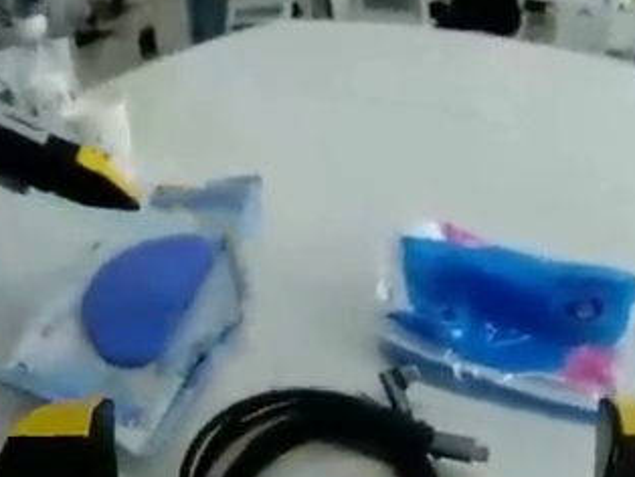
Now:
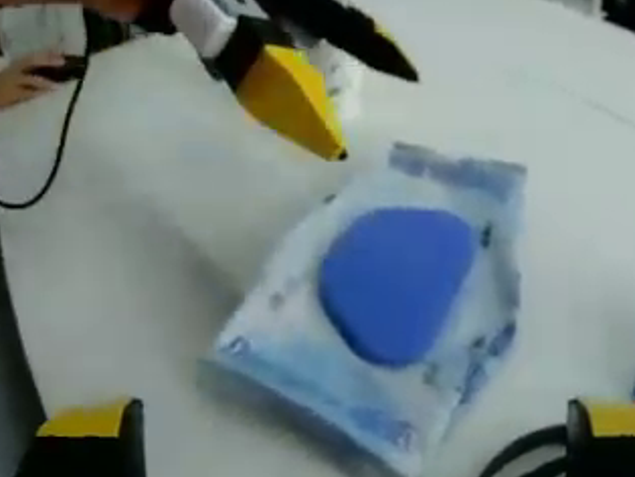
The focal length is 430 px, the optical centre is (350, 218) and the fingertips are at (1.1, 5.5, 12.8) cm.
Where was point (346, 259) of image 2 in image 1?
[100, 291]
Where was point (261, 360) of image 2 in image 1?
[36, 377]
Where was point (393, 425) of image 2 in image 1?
[126, 411]
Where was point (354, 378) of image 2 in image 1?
[103, 380]
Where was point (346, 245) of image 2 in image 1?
[102, 281]
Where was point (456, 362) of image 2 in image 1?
[181, 355]
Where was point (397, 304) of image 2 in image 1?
[137, 317]
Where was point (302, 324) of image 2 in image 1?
[67, 345]
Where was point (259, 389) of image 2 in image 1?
[38, 399]
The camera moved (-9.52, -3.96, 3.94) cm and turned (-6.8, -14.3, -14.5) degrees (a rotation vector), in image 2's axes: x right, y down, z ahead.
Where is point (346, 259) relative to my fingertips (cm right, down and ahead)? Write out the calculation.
Same point in image 1: (100, 291)
Lens distortion: too large to triangulate
Depth ≈ 23.2 cm
Right of the camera = (x - centre x) × depth / focal length = (346 - 350) × 23.2 / 430 = -0.2 cm
Down from the camera = (y - centre y) × depth / focal length = (259 - 218) × 23.2 / 430 = 2.2 cm
From the fingertips = (right, down, depth) - fingertips = (-0.2, 2.2, 23.2) - (1.1, 5.5, 12.8) = (-1.3, -3.3, 10.4) cm
Would the fingertips close on that exact spot? no
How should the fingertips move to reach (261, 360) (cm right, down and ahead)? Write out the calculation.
Same point in image 1: (36, 377)
Lens distortion: too large to triangulate
Depth ≈ 17.9 cm
Right of the camera ≈ -3.9 cm
Down from the camera ≈ 6.3 cm
From the fingertips = (right, down, depth) - fingertips = (-3.9, 6.3, 17.9) - (1.1, 5.5, 12.8) = (-5.0, 0.8, 5.1) cm
Would the fingertips close on that exact spot? no
